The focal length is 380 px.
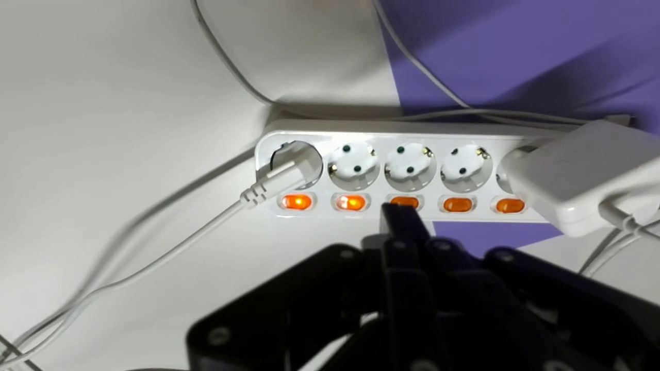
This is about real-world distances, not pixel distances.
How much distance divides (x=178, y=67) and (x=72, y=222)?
176 mm

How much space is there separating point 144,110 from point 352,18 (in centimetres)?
17.6

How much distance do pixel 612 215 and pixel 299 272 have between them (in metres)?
0.183

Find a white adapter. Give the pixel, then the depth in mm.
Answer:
[592,170], 223 mm

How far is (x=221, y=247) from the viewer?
35.2 centimetres

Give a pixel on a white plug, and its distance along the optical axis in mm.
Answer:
(280, 181), 261 mm

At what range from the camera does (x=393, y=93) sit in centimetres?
29.8

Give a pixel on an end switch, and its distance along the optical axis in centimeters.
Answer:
(510, 205), 29.5 centimeters

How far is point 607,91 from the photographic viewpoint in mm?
300

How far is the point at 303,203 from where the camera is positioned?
294 millimetres

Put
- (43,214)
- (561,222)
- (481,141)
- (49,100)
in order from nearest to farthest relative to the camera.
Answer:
(561,222) → (481,141) → (49,100) → (43,214)

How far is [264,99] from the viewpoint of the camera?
296mm

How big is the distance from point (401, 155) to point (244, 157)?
12.9 cm

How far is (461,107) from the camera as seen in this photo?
0.993 ft

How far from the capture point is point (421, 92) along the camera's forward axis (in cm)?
29.8

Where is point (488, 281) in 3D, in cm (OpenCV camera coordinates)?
(4.1, 2.5, 10.0)

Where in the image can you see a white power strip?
(319,203)

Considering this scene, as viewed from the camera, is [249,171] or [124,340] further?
[124,340]

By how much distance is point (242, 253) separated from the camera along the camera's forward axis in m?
0.355

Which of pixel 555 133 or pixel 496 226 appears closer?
pixel 555 133

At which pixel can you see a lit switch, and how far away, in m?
[297, 202], 0.293 m

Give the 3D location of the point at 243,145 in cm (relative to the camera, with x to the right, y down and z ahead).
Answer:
(-7.3, -3.5, 31.3)
